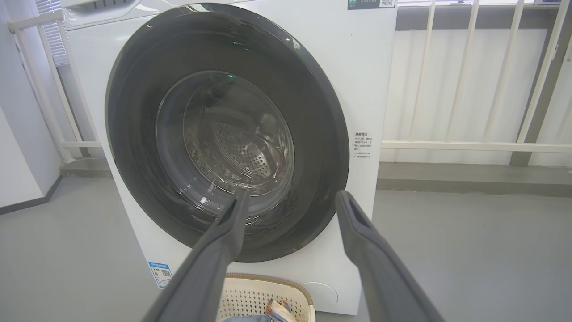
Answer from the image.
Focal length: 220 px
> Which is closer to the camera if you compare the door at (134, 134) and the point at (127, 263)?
That would be the door at (134, 134).
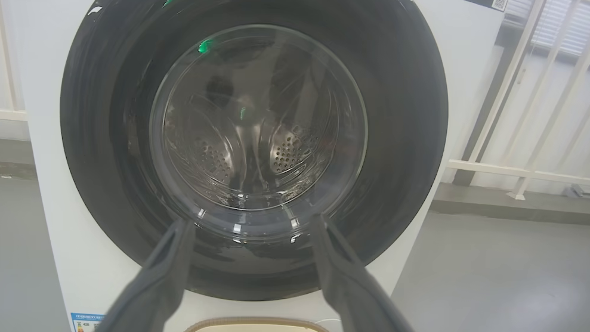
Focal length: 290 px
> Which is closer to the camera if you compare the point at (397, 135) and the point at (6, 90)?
That would be the point at (397, 135).
